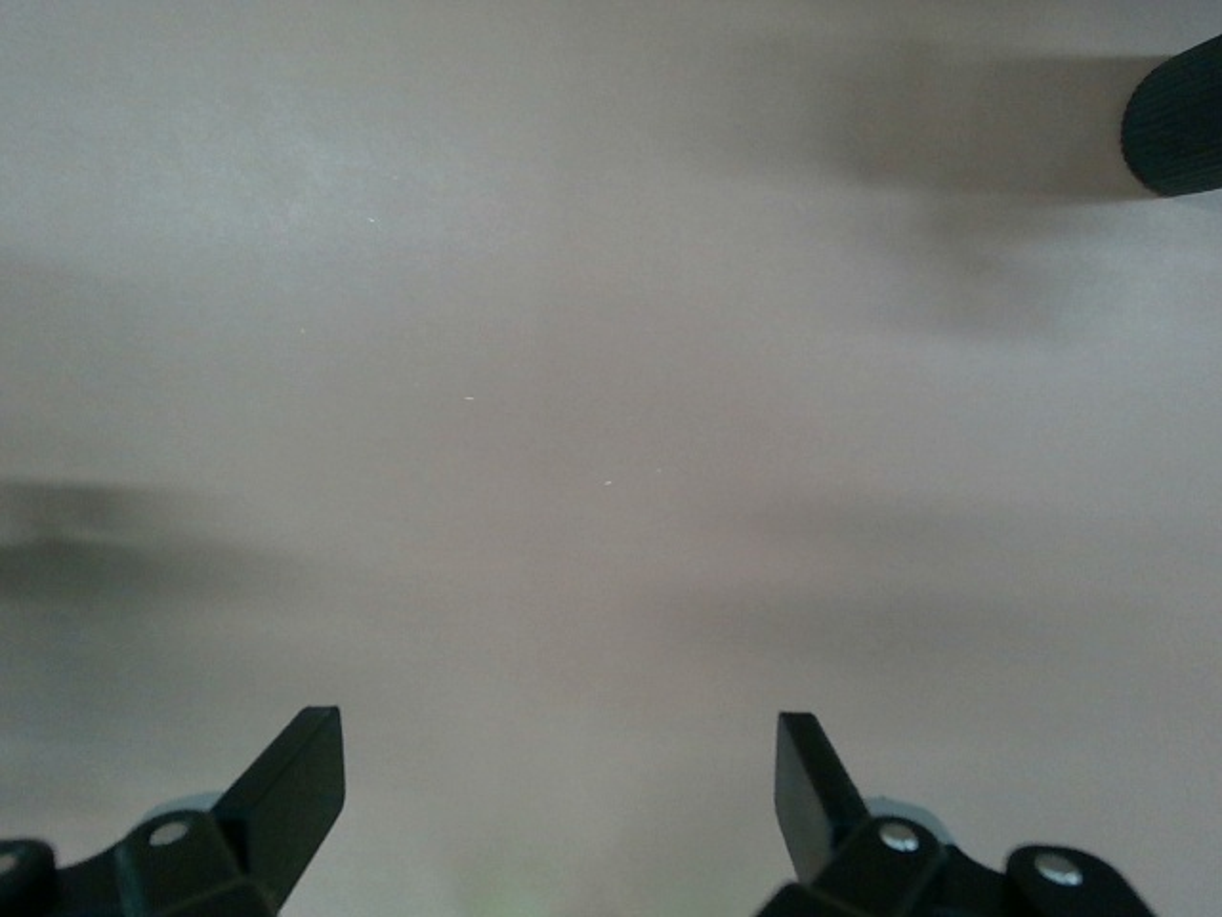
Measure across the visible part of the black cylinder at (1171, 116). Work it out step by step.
Actual size ≈ 8.8 cm
Edge pixels: (1171, 60), (1171, 195)
Size in the image = 195 − 60 = 135 px
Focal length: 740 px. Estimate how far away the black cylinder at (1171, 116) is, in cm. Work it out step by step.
Distance = focal length × actual size ÷ size in the image = 740 × 8.8 ÷ 135 = 48.2 cm
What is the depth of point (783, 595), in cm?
59.5
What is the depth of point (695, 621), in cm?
59.8
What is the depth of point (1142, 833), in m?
0.647
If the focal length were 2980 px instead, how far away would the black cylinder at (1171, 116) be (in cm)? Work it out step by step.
Distance = focal length × actual size ÷ size in the image = 2980 × 8.8 ÷ 135 = 194.3 cm
